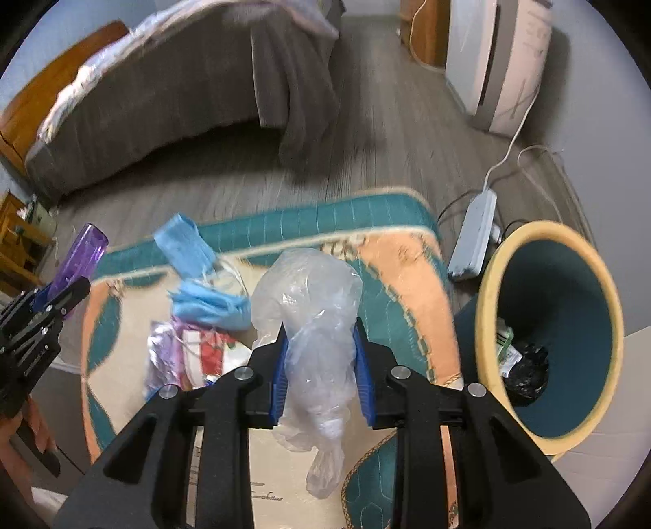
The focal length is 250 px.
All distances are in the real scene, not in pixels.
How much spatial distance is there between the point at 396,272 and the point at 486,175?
50.8 centimetres

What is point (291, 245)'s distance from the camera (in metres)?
0.257

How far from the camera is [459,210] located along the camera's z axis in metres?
0.526

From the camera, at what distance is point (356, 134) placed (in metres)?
0.684

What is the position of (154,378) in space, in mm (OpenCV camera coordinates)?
(-192, 128, 216)

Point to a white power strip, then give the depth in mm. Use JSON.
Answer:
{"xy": [474, 240], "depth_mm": 427}

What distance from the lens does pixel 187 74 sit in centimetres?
42.0

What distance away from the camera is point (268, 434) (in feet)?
0.623

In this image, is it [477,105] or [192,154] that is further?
[192,154]

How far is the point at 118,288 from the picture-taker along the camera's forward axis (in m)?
0.276

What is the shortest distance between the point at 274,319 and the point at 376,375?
0.056 meters

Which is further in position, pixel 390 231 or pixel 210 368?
pixel 390 231

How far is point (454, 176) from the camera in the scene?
0.573 metres

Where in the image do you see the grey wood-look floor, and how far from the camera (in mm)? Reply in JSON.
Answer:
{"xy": [366, 134], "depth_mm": 678}

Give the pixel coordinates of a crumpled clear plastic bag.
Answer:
(313, 318)

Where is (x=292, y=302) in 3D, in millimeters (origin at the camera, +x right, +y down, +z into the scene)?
(-13, 16, 108)

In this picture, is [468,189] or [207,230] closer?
[207,230]

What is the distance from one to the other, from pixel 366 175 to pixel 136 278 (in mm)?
553

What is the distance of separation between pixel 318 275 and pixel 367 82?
1100mm

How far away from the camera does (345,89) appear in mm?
830
